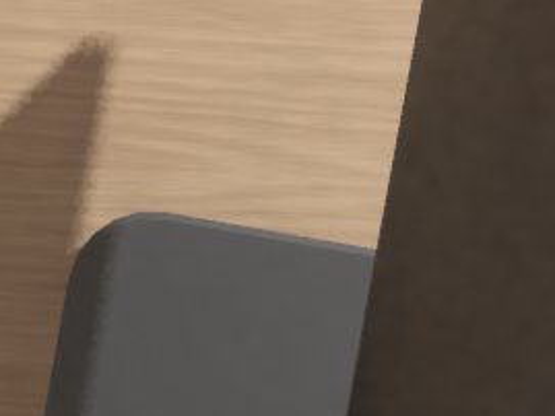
Which is the more faraway one, point (x=428, y=412) or point (x=250, y=291)?
Answer:
point (x=250, y=291)
From the camera, how far is point (x=360, y=178) (inches)?
Answer:
34.9 inches.
Can you tell if point (x=194, y=231) is more than 21 inches away from the camera? Return a boolean.
Answer:
True
what's the real distance point (x=250, y=291) to point (x=194, y=231)
Answer in inches.
Answer:
Around 1.0 inches, point to point.
distance camera point (x=308, y=322)
Answer in inches.
Answer:
About 34.6 inches from the camera.
60 inches — is point (x=104, y=213) closer than that to the camera? Return a boolean.
Answer:
True
How far are point (x=308, y=322) and point (x=428, y=412) from each other (inches)?
Answer:
9.7 inches or so.
Compute the depth of point (x=207, y=13) in camera coordinates. Answer in inches.
Answer:
Approximately 34.7 inches.
